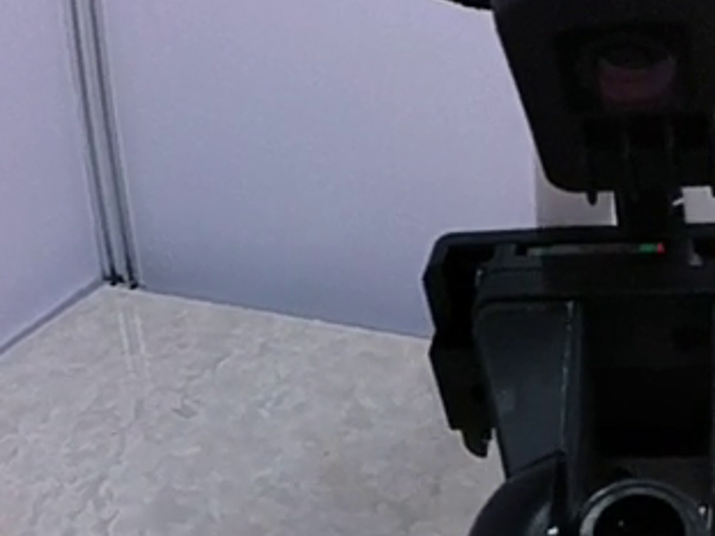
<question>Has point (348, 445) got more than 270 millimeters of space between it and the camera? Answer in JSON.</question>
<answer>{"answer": true}</answer>
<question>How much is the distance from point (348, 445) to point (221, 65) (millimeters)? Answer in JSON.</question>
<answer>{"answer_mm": 419}</answer>
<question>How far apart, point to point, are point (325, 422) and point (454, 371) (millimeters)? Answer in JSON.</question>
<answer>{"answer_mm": 440}</answer>
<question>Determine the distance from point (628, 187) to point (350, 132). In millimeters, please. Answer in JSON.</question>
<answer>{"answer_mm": 651}</answer>
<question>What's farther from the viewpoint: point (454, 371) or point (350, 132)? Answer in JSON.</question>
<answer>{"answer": "point (350, 132)"}</answer>
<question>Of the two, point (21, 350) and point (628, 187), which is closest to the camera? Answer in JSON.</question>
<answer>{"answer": "point (628, 187)"}</answer>
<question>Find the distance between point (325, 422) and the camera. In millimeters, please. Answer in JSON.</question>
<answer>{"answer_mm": 609}</answer>
